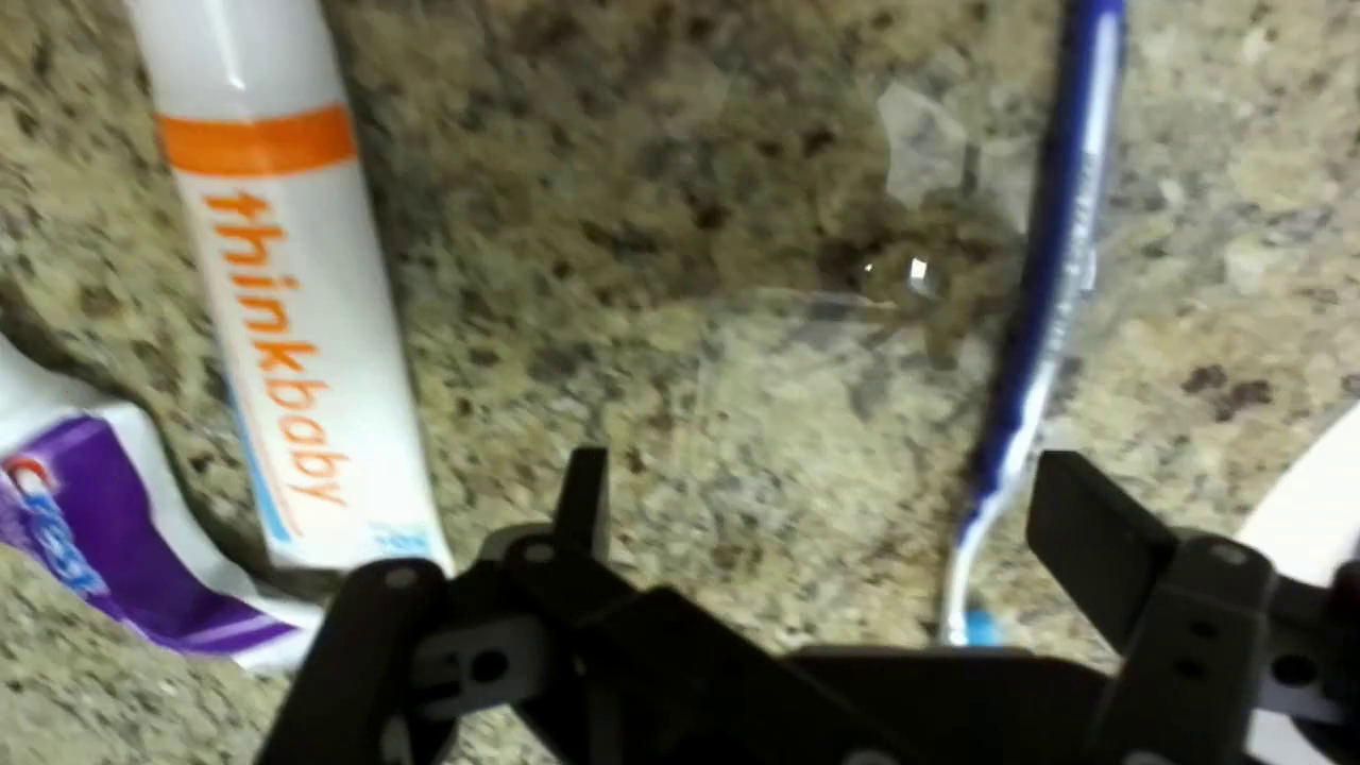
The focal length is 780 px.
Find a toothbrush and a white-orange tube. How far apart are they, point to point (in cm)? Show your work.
Toothbrush: pixel (1046, 309), depth ~ 17.7 cm
White-orange tube: pixel (286, 319), depth ~ 17.6 cm
Difference across the image ~ 17.2 cm
Depth difference = 17.7 - 17.6 = 0.1 cm
Distance = sqrt(difference across the image**2 + depth difference**2) = sqrt(17.2**2 + 0.1**2) = 17.2 cm
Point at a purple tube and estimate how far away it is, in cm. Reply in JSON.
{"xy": [117, 530], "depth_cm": 21.2}
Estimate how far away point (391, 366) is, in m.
0.195
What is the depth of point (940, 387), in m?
0.197
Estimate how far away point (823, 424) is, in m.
0.204
